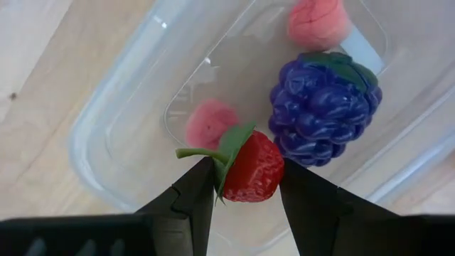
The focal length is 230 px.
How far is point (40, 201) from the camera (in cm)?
15.9
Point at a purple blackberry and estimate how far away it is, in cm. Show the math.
Location: (325, 94)
Endpoints: (276, 86), (363, 129)
Span in the image = sqrt((363 - 276)**2 + (129 - 86)**2) = 97 px
Physical span ~ 4.3 cm
Depth = focal length * physical span / span in the image = 230 * 4.3 / 97 = 10.2 cm
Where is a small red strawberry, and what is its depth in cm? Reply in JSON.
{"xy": [247, 156], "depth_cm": 9.5}
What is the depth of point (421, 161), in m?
0.158
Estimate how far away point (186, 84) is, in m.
0.137
